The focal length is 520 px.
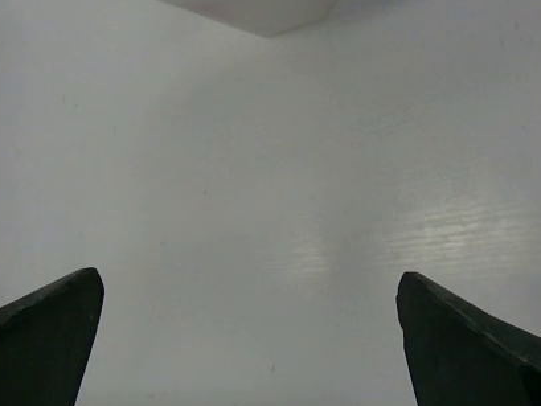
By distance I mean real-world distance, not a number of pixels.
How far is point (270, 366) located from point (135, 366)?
0.584ft

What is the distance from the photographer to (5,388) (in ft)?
0.316

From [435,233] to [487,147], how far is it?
69 millimetres

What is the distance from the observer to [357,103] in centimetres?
41.7

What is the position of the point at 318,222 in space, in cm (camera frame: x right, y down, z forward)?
(3.9, 1.7, 43.0)

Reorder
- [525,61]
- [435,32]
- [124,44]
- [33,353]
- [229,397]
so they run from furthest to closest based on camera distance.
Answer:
1. [124,44]
2. [229,397]
3. [435,32]
4. [525,61]
5. [33,353]

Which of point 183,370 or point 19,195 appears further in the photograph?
point 19,195

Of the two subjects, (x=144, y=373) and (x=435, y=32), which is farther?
(x=144, y=373)

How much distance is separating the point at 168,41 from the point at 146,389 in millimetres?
366

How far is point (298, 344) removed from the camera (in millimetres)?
434

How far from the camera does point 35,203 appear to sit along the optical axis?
0.681 metres

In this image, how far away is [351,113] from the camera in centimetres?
42.0

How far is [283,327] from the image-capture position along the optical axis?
17.44 inches

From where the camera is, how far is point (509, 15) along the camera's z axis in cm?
35.5

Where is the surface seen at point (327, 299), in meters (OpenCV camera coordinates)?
(0.046, 0.078, 0.420)

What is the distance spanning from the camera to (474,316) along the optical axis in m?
0.107

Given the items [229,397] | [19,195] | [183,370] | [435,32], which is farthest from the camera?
[19,195]

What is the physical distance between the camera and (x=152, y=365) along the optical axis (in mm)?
532

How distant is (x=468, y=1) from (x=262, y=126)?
0.633 feet

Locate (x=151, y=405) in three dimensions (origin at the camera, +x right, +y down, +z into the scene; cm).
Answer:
(-12.3, 21.0, 53.0)

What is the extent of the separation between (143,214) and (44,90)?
0.864ft

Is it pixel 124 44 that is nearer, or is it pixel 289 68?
pixel 289 68

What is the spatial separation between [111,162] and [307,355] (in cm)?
32.0
